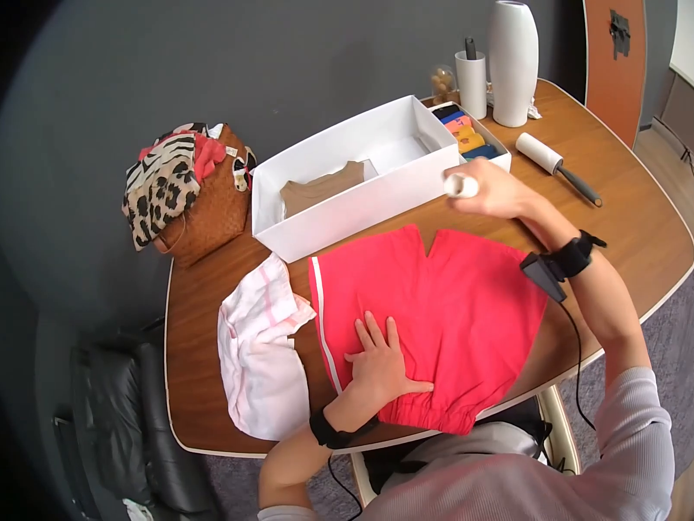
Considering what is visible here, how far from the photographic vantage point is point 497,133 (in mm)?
476

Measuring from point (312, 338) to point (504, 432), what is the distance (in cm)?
36.6

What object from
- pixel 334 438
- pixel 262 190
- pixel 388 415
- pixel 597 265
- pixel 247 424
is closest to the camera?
pixel 597 265

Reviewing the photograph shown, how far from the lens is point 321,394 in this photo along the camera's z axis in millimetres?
385

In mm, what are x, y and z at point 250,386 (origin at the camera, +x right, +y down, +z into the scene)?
(-168, 210, 393)

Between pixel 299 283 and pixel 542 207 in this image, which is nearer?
pixel 542 207

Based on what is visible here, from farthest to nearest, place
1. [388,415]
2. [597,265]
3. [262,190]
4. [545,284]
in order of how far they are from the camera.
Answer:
[262,190], [388,415], [545,284], [597,265]

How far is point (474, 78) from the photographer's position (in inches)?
16.73

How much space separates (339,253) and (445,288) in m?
0.20

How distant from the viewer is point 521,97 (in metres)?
0.40

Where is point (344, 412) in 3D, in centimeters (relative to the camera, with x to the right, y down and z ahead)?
(-0.7, 17.5, 27.2)

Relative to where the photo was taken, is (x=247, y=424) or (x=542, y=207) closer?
(x=542, y=207)

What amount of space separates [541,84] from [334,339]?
90.6cm

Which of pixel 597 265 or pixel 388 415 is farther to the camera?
pixel 388 415

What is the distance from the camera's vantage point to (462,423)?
0.28 metres

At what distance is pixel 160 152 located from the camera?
45.6 centimetres

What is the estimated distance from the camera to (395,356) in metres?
0.34

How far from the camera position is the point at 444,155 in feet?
1.25

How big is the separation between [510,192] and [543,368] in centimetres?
25.8

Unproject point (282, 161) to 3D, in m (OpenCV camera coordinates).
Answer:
(-0.147, -0.216, 0.555)

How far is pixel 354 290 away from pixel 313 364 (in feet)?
0.47

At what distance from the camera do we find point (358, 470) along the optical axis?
473mm

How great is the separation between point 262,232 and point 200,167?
0.739ft
